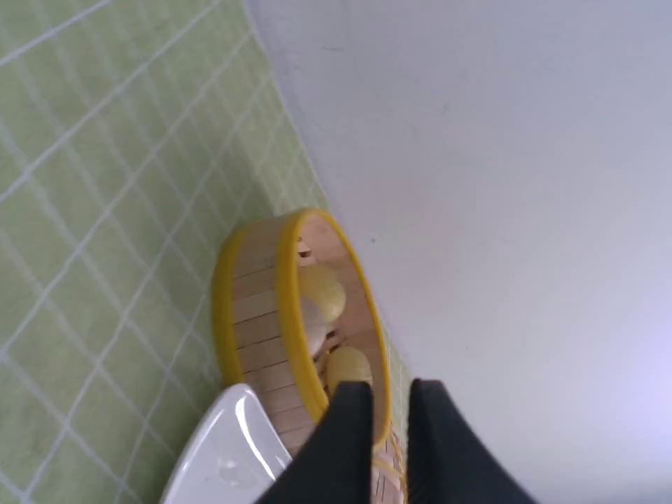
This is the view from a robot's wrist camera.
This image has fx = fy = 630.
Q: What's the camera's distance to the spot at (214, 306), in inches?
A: Around 19 inches.
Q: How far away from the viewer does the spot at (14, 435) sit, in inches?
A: That's 11 inches.
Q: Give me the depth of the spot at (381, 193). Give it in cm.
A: Roughly 80 centimetres from the viewpoint.
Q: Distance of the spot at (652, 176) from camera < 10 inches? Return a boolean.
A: false
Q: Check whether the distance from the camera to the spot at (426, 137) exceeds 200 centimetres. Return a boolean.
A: false
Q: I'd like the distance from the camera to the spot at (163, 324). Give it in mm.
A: Its depth is about 416 millimetres.
